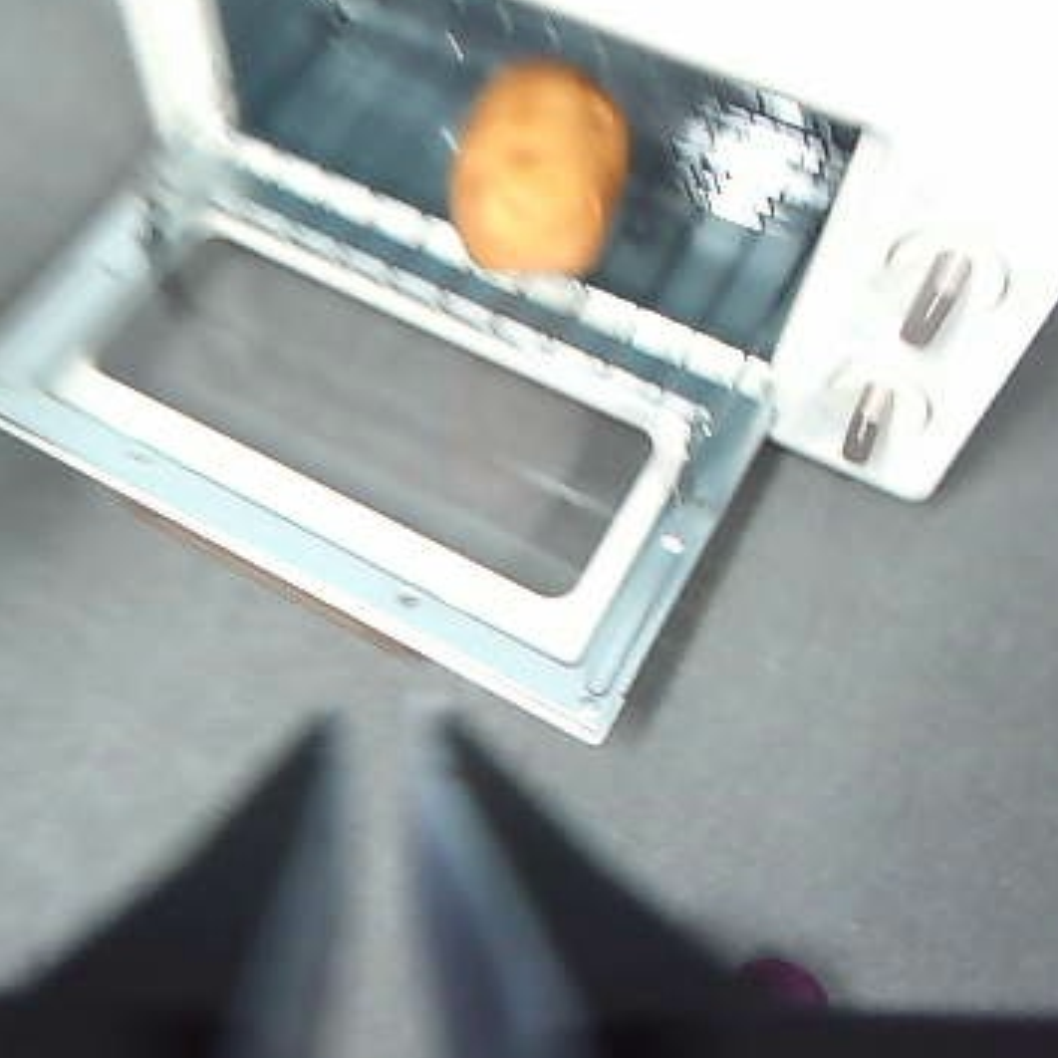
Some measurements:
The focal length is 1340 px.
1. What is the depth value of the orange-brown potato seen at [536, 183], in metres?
roughly 0.474 metres
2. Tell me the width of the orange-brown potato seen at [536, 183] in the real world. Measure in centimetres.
roughly 5.9 centimetres
